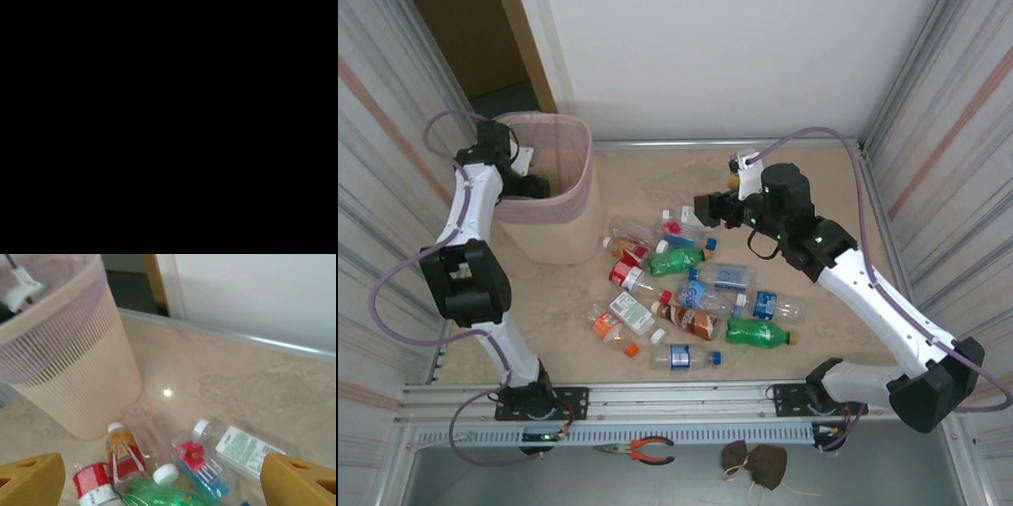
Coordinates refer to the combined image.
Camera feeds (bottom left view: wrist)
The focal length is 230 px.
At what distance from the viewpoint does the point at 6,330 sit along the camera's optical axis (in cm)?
26.6

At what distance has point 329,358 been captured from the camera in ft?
1.646

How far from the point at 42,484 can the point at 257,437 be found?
40.6 cm

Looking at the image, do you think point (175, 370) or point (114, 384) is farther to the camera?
point (175, 370)

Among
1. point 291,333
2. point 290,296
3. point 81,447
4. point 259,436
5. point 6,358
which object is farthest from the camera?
point 291,333

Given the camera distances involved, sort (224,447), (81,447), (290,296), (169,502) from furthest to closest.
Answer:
(290,296), (81,447), (224,447), (169,502)

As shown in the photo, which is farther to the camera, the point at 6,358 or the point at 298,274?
the point at 298,274

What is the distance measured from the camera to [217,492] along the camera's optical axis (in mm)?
330

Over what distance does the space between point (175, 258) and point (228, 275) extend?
0.525 ft

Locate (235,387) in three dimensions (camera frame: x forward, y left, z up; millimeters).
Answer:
(505, -144, -15)

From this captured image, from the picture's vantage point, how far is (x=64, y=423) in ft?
1.437

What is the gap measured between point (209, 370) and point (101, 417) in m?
0.266

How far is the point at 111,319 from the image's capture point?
1.284ft

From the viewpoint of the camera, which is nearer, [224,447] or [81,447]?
[224,447]

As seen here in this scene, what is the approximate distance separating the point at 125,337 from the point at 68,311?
0.494 feet

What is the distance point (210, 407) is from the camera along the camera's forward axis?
484 millimetres

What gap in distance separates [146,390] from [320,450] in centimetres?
35.6

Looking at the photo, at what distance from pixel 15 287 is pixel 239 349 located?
505mm

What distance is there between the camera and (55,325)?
0.999 ft

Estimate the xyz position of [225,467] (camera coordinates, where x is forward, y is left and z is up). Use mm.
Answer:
(354, -87, -132)

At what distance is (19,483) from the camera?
6.7 cm

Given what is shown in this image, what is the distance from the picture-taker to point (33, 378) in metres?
0.327

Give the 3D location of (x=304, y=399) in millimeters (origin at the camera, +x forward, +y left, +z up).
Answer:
(452, -260, -37)
